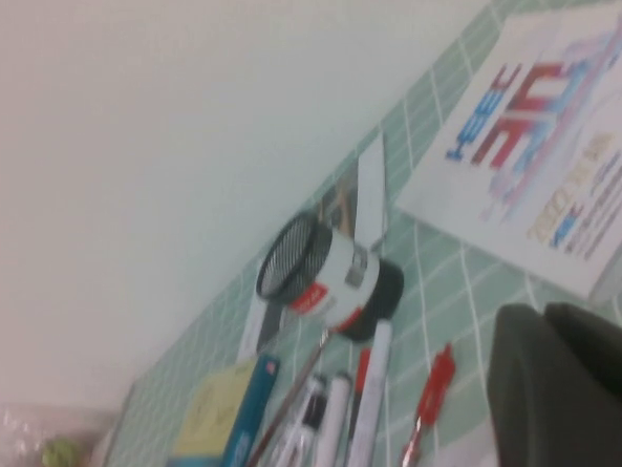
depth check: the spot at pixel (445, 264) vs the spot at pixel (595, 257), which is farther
spot at pixel (445, 264)
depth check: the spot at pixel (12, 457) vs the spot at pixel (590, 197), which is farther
spot at pixel (12, 457)
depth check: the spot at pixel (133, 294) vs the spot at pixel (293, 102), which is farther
spot at pixel (133, 294)
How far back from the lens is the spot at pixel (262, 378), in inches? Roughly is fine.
27
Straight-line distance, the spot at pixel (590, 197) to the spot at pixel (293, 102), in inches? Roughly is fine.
19
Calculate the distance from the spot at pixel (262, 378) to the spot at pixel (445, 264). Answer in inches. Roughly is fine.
10
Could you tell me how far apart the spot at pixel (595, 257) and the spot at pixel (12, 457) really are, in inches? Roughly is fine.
54
